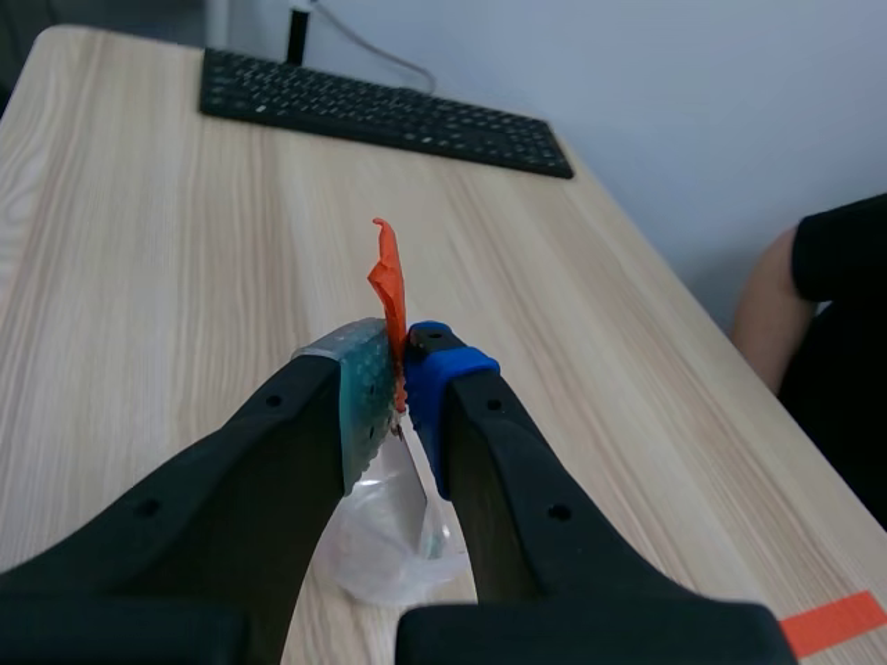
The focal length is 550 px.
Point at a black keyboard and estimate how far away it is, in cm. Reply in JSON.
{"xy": [247, 89], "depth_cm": 52.2}
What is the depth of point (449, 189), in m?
0.549
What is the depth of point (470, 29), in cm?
74.5
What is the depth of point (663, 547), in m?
0.332
